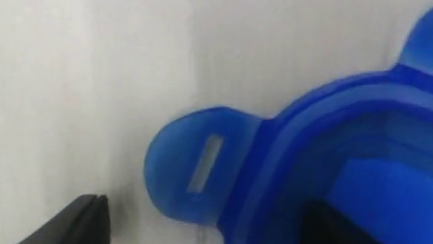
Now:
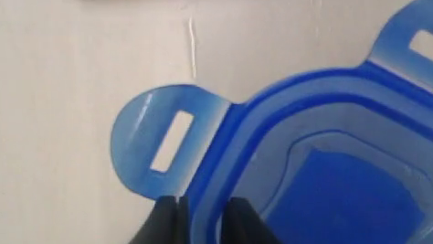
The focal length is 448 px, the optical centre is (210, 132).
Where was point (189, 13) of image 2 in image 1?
out of view
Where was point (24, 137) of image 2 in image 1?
out of view
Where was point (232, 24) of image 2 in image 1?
out of view
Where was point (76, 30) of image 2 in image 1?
out of view
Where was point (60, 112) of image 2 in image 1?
out of view
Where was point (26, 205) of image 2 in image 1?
out of view
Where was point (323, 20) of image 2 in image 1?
out of view
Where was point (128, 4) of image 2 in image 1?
out of view
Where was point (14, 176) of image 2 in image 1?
out of view
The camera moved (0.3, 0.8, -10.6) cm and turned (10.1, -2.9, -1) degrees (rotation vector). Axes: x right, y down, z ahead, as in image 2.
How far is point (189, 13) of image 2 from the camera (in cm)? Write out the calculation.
Same point in image 1: out of view, so can't triangulate
Depth by eye ≈ 21.8 cm
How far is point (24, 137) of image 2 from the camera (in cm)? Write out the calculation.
Same point in image 1: out of view, so can't triangulate
Depth by eye ≈ 23.5 cm
